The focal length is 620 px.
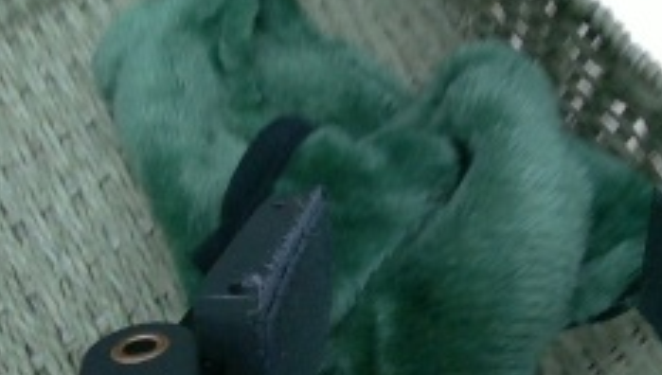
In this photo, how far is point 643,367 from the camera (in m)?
0.180

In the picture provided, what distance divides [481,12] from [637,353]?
0.423 ft

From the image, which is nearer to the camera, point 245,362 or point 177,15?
point 245,362

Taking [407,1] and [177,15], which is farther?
[407,1]

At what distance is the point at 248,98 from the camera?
0.214 meters

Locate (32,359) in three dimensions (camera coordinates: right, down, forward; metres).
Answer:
(-0.091, 0.054, 0.209)

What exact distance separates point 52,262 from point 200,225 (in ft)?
0.206

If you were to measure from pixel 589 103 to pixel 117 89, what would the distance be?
0.508ft

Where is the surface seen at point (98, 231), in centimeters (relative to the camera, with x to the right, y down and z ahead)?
(-7.7, 1.5, 22.4)

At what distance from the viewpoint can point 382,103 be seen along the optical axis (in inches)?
8.12

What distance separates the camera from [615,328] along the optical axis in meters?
0.185

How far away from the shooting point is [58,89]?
0.250m

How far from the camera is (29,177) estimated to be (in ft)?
0.775

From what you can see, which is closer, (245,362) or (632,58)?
(245,362)

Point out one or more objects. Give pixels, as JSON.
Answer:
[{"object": "fluffy dark green plush cloth", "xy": [458, 205]}]

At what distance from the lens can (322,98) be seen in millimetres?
211

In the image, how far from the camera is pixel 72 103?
0.246 metres

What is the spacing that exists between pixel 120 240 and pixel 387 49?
0.382 ft
